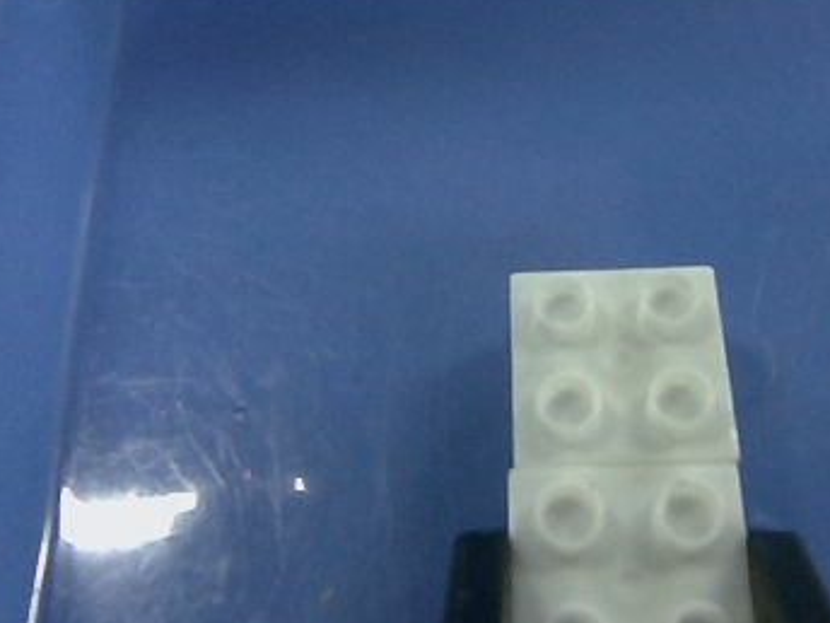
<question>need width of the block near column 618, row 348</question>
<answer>The block near column 618, row 348: about 3.2 centimeters.</answer>
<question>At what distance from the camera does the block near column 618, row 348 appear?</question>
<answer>It's roughly 16.9 centimeters from the lens.</answer>
